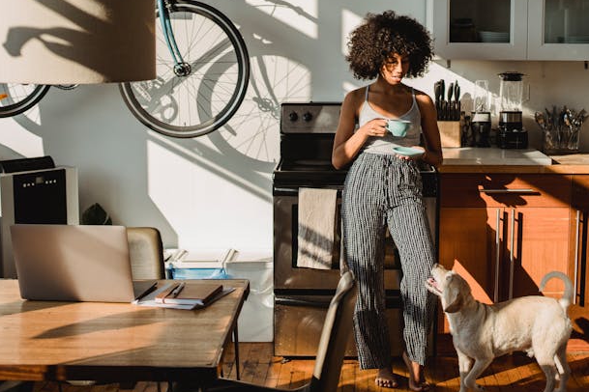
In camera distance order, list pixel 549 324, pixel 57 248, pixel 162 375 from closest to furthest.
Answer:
pixel 162 375
pixel 57 248
pixel 549 324

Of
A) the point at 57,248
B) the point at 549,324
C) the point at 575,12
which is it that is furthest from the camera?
the point at 575,12

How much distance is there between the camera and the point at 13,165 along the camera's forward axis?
4.28 m

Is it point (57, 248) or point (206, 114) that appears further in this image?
point (206, 114)

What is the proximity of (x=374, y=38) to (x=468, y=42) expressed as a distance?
2.96 ft

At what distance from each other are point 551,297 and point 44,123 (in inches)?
105

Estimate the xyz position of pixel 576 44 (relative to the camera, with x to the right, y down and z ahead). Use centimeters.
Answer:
(134, -72, 433)

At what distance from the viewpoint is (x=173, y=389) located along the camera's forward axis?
108 inches

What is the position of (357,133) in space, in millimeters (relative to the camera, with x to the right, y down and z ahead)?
(247, -245, 3607)

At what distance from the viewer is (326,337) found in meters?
2.34

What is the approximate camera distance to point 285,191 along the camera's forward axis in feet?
13.3

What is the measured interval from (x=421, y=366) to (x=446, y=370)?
33 cm

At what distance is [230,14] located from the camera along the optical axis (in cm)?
463

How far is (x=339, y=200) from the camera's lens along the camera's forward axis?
4.04 m

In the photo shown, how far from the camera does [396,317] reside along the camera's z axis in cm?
414

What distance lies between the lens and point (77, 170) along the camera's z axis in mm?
4741

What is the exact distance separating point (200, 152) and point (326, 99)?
702 mm

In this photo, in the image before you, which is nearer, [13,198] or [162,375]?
[162,375]

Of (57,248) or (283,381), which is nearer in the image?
(57,248)

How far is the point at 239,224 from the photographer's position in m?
4.80

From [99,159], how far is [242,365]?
4.51 feet

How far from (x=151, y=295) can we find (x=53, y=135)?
7.07ft

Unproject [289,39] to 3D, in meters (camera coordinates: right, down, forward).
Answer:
(-0.02, -0.79, 4.64)
